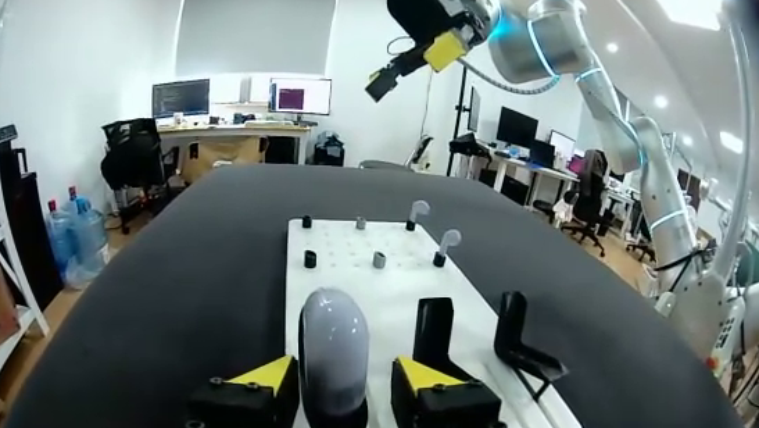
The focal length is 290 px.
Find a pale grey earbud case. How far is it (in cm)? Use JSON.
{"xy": [333, 356], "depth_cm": 9.7}
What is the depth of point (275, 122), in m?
2.108
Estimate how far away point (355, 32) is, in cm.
229.2
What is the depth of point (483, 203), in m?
0.523
